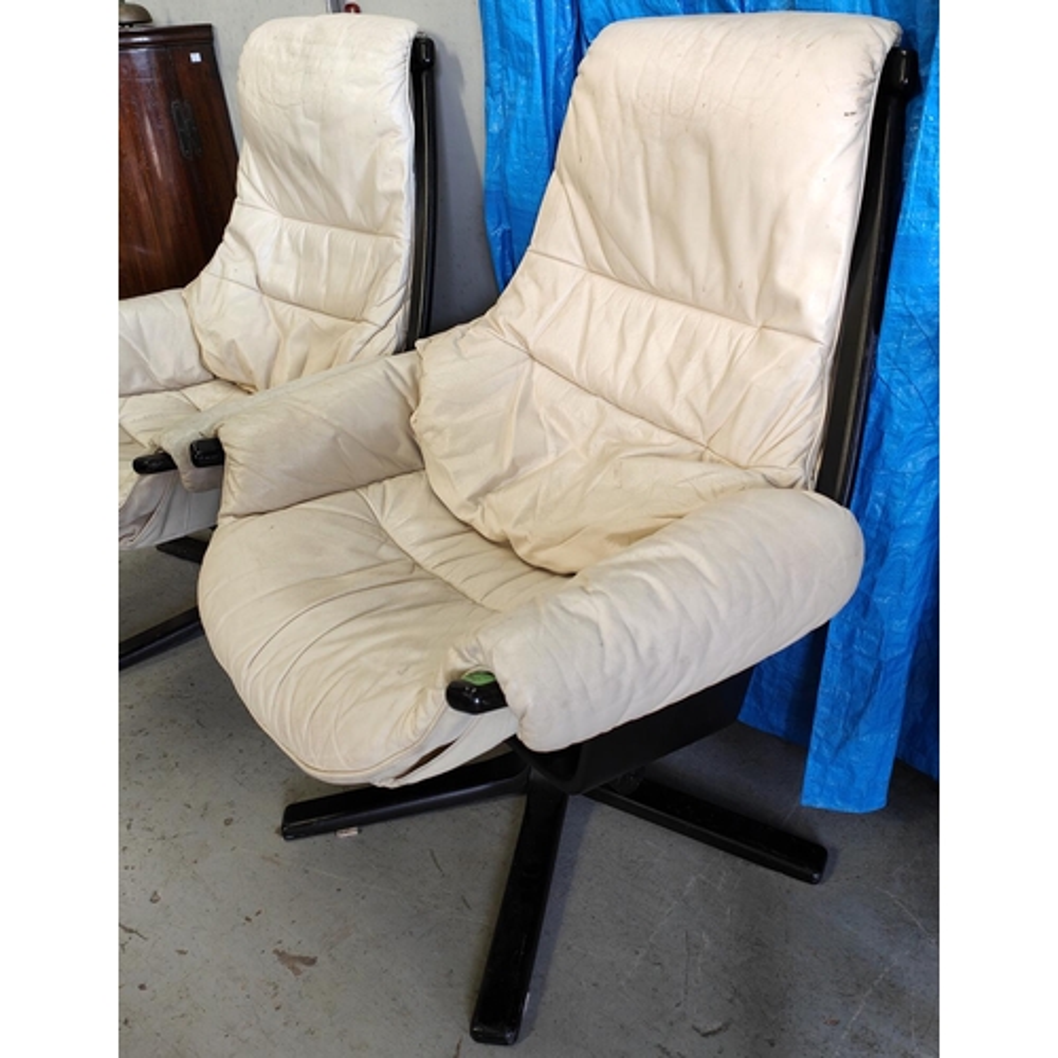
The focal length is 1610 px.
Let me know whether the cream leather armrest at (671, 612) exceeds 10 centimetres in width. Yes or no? yes
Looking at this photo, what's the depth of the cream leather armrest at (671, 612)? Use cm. 155.6 centimetres
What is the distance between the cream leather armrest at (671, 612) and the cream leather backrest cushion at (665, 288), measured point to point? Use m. 0.541 metres
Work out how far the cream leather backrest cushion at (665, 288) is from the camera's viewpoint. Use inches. 76.7 inches
